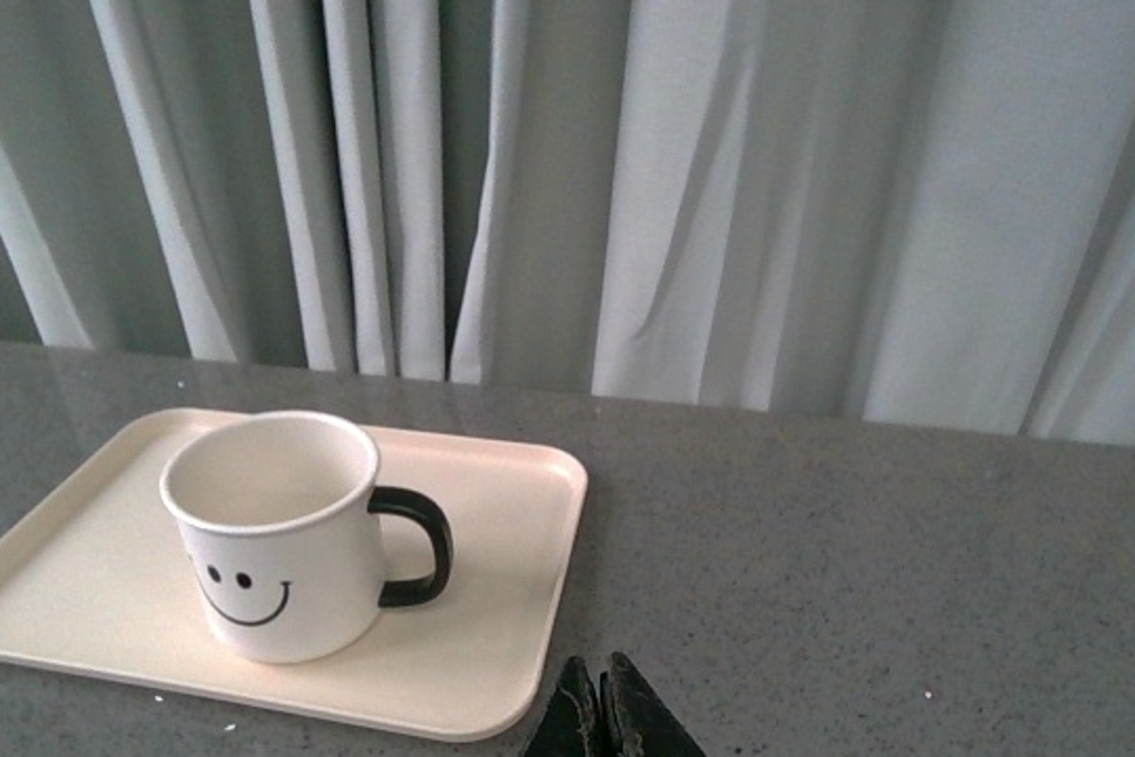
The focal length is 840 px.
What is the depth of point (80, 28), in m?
0.553
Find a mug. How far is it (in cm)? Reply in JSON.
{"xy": [273, 498], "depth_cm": 41.8}
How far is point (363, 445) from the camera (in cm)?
38.7
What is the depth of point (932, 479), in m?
0.531
